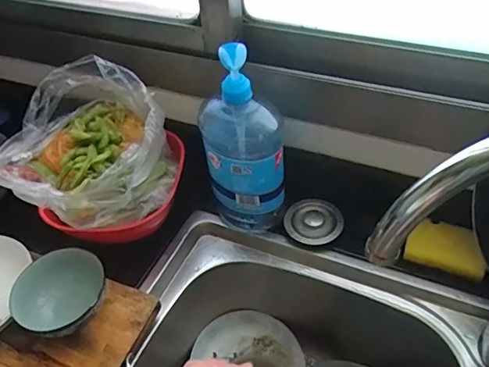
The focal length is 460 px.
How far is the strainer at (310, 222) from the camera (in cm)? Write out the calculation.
Edge pixels: (283, 222), (344, 222)
True size ≈ 9.0 cm
Size in the image = 344 - 283 = 61 px
Depth = focal length × true size / size in the image = 460 × 9.0 / 61 = 67.9 cm
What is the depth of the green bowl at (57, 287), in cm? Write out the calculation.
Edge pixels: (10, 291), (103, 291)
True size ≈ 11.5 cm
Size in the image = 103 - 10 = 93 px
Depth = focal length × true size / size in the image = 460 × 11.5 / 93 = 56.9 cm
